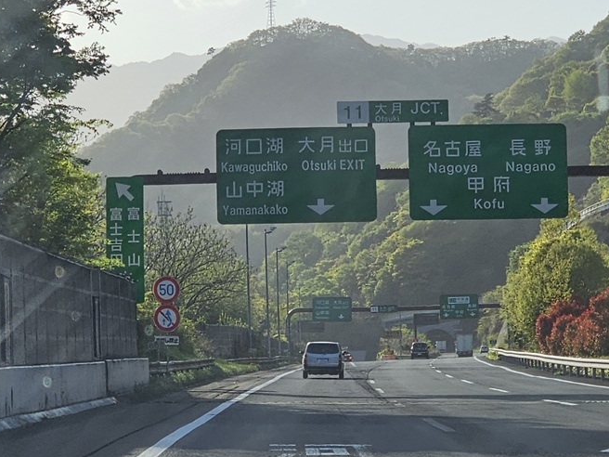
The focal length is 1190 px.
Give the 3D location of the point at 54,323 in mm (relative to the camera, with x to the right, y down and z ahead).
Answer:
(-4668, 1774, 22545)

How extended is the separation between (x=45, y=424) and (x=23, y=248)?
389cm

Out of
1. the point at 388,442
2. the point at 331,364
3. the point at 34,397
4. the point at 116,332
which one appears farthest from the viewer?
the point at 331,364

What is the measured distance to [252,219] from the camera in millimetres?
31166

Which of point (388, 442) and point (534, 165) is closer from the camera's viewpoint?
point (388, 442)

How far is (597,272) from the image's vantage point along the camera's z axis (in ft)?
258

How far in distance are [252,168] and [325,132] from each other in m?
2.13

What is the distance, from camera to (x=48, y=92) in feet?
117

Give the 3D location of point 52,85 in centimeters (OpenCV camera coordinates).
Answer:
(-733, -415, 3497)

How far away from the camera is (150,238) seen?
7908 centimetres

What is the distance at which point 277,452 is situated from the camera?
12.8m

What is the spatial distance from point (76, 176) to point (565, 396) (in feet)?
89.1

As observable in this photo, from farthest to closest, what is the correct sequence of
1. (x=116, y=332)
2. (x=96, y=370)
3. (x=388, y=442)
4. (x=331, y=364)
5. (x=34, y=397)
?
1. (x=331, y=364)
2. (x=116, y=332)
3. (x=96, y=370)
4. (x=34, y=397)
5. (x=388, y=442)

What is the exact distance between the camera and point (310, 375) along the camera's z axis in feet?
166

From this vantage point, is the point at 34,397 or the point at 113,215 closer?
the point at 34,397

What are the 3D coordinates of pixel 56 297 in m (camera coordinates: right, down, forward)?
(-4.73, 1.31, 22.99)

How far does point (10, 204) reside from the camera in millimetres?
40433

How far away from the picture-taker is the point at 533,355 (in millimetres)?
59181

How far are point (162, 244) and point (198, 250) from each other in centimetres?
248

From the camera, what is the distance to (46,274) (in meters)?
22.3

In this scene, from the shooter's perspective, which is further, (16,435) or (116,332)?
(116,332)

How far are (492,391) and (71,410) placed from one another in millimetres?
12365

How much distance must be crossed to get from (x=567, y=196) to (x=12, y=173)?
1725 centimetres
